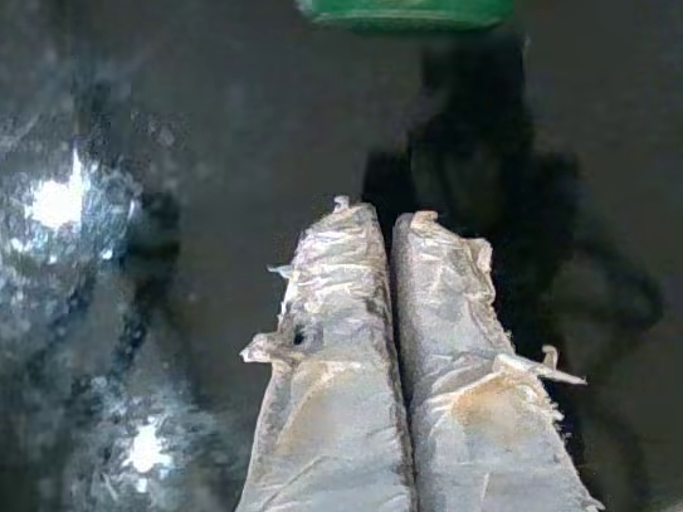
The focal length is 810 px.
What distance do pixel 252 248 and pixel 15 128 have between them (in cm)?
8.4

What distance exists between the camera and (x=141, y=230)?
0.251m

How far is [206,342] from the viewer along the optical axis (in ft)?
0.835

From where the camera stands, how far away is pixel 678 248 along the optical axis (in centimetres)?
22.7

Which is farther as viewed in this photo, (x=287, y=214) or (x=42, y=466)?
(x=42, y=466)

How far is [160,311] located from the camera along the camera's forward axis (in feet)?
0.837

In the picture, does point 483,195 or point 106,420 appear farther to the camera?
point 106,420

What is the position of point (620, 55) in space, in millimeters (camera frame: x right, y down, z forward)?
(74, -53, 220)

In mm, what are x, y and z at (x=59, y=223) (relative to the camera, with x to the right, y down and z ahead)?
(-90, -10, 255)

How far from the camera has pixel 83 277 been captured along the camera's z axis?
0.257 m

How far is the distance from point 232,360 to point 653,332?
0.412 feet

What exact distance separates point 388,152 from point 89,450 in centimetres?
14.1

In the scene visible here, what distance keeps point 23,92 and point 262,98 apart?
0.076m

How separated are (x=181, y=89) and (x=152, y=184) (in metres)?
0.030

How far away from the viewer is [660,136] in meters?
0.222

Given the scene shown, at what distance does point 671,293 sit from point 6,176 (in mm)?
203

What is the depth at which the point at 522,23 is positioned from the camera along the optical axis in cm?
22.2

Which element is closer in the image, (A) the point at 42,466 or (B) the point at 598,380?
(B) the point at 598,380

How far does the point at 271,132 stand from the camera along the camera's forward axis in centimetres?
23.8

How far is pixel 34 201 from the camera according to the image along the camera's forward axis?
0.255m

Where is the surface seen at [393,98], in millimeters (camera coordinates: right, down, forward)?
(14, -44, 231)
